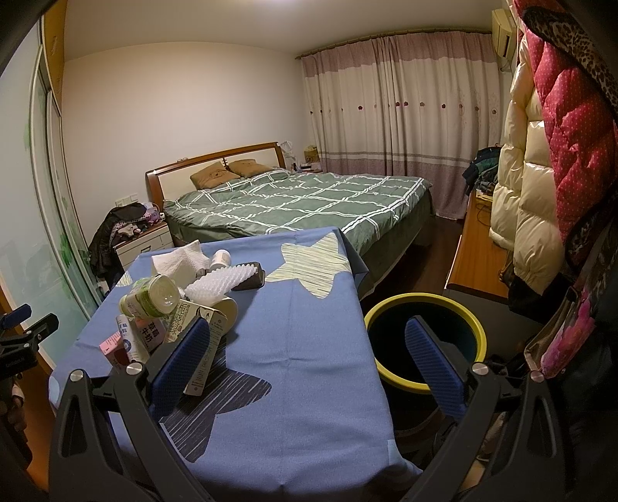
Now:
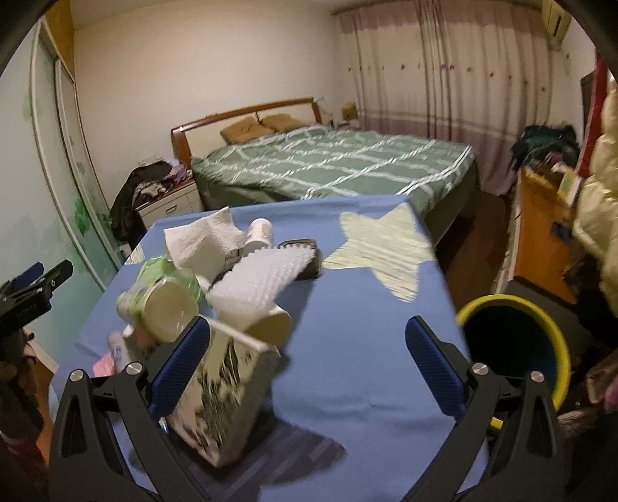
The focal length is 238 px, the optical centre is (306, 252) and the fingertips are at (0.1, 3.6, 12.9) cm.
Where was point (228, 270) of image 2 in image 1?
[197, 279]
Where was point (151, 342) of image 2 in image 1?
[149, 321]
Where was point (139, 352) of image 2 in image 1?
[139, 331]
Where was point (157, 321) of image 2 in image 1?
[156, 298]
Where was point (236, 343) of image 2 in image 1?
[201, 308]
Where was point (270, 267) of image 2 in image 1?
[224, 276]
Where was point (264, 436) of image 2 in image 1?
[218, 382]
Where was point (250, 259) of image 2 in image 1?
[212, 273]
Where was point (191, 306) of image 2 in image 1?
[176, 293]
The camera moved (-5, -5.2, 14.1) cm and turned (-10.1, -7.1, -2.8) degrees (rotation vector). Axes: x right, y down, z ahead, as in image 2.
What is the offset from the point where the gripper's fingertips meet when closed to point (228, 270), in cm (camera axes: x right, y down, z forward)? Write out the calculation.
Match in image 1: (197, 279)
Lens distortion: too large to triangulate
Depth ≈ 34.1 cm
Right of the camera ≈ -11.7 cm
Down from the camera ≈ 2.6 cm
Offset = (right, down, depth) - fingertips = (-11.7, 2.6, 34.1) - (0.1, 3.6, 12.9) = (-11.8, -1.0, 21.2) cm
Would the fingertips close on that exact spot? no
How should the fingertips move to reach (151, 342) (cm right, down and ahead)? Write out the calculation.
Match in image 1: (149, 321)
Lens distortion: noticeable, but triangulation still works here
Corrected for the turn = (149, 321) rotated by (10.1, 7.1, 2.8) degrees = (190, 268)
Parallax in y = 268 - 342 = -74 px
Pixels from centre = 268 - 252 = 16 px
Depth = (focal length · move down - pixels from centre · move ahead) / parallax = (238 · (-5.2) - 16 · 14.1) / (-74) = (-1237.6 - 225.6) / (-74) = -1463.2 / (-74) = 19.8 cm
Right of the camera ≈ -16.2 cm
Down from the camera ≈ 9.5 cm
Offset = (right, down, depth) - fingertips = (-16.2, 9.5, 19.8) - (0.1, 3.6, 12.9) = (-16.3, 5.9, 6.9) cm
Would the fingertips close on that exact spot? no
